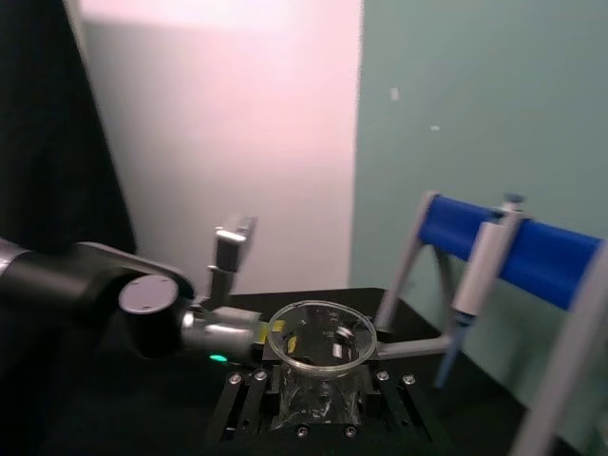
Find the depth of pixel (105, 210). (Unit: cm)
86.3 cm
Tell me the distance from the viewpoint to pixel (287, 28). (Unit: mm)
956 mm
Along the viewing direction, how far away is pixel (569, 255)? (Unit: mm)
335 mm
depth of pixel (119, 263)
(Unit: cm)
43.9 cm
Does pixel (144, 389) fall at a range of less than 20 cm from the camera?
No
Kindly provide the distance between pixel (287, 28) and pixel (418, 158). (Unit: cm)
50.4 cm
